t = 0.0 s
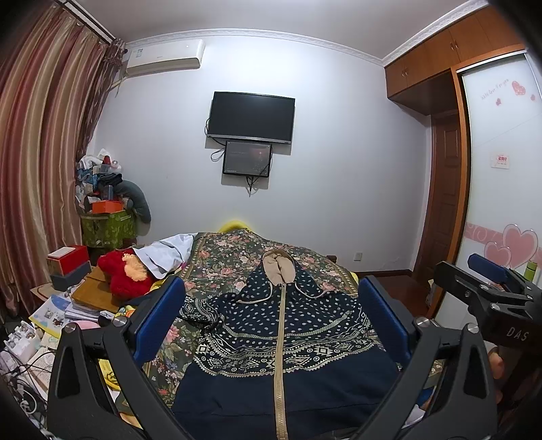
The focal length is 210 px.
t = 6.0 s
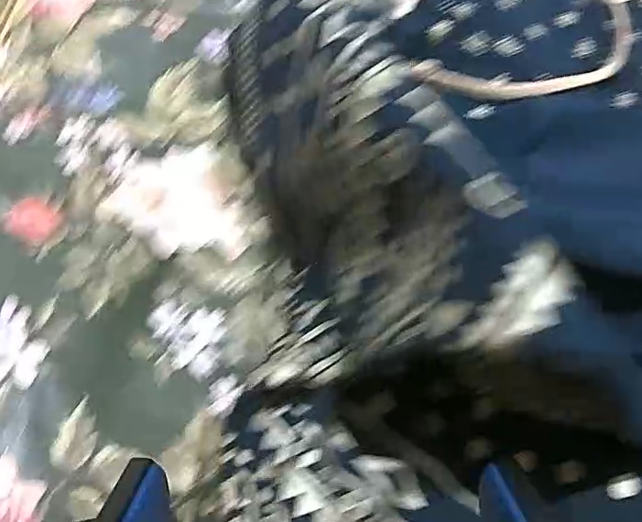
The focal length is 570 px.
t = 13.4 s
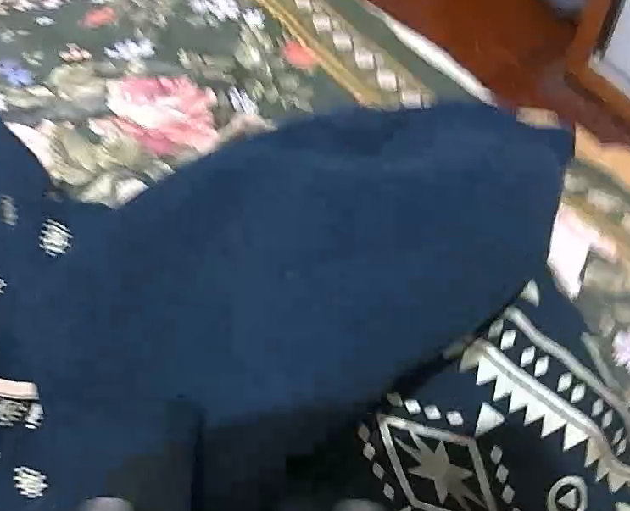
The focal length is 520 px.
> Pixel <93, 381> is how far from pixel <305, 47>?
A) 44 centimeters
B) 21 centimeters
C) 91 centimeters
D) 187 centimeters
B)
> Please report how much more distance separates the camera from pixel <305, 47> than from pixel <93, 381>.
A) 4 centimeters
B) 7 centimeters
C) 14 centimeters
C)
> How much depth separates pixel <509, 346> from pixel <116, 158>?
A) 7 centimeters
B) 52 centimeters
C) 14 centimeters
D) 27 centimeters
A)
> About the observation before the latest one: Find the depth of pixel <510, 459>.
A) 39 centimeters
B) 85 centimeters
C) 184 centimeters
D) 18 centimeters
D)
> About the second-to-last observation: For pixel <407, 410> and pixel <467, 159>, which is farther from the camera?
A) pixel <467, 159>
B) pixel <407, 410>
B)
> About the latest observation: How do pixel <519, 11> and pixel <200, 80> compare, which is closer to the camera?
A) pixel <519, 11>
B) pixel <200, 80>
B)
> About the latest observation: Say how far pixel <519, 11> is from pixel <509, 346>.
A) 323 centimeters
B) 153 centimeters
B)
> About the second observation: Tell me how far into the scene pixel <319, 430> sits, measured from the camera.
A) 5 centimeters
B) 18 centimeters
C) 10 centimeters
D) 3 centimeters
B)
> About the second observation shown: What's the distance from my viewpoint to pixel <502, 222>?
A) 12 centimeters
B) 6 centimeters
A)
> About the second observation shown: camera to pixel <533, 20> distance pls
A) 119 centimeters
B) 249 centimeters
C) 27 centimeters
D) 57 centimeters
C)
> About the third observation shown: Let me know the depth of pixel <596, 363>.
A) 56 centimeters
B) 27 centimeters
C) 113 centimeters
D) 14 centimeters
D)
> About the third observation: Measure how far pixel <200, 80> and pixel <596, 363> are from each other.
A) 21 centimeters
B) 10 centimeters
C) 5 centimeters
A)
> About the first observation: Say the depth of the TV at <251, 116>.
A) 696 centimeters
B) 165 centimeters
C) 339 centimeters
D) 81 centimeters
B)
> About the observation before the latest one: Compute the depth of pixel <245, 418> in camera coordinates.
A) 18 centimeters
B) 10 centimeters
A)
